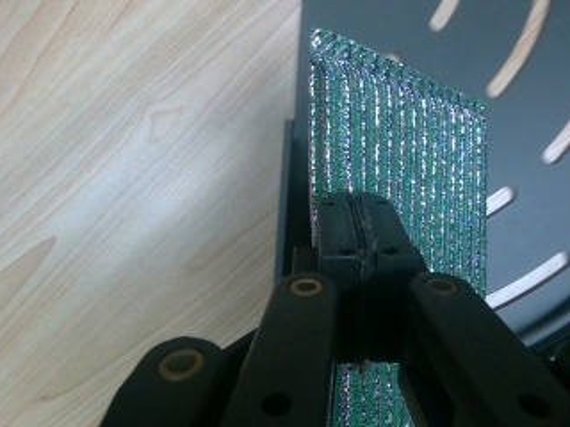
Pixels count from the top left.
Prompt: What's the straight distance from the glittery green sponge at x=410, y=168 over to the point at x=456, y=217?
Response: 0.03 m

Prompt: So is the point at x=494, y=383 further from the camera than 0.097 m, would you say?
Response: no

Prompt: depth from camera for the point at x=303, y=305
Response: 0.07 m

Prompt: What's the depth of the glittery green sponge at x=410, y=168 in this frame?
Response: 0.14 m

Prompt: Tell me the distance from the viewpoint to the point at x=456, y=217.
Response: 0.15 m

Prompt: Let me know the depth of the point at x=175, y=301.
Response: 0.18 m

